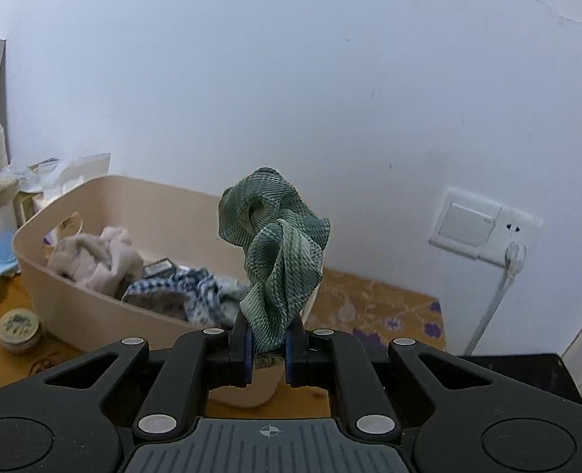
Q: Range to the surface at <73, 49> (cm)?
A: 46.1 centimeters
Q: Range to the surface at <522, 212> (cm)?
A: 46.3 centimeters
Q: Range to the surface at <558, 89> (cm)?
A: 37.4 centimeters
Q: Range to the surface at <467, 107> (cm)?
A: 41.7 centimeters
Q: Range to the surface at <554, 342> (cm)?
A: 55.7 centimeters
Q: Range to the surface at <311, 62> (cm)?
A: 42.9 centimeters
